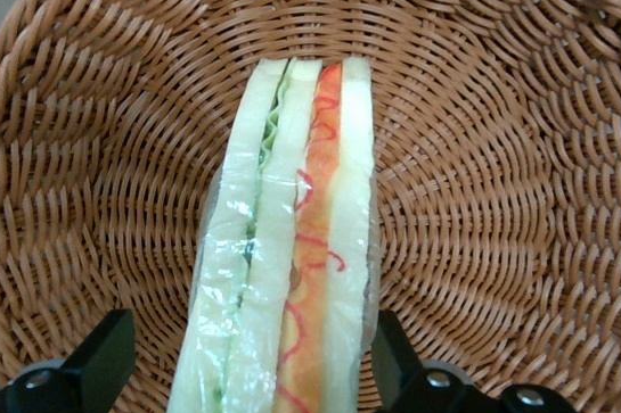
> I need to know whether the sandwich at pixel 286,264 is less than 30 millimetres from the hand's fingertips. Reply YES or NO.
NO
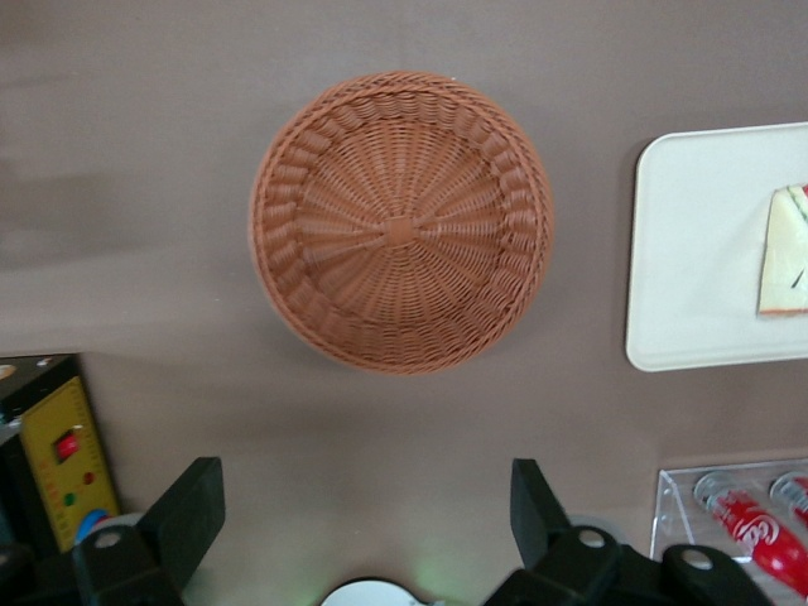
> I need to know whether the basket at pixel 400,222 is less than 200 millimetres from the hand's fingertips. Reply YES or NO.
NO
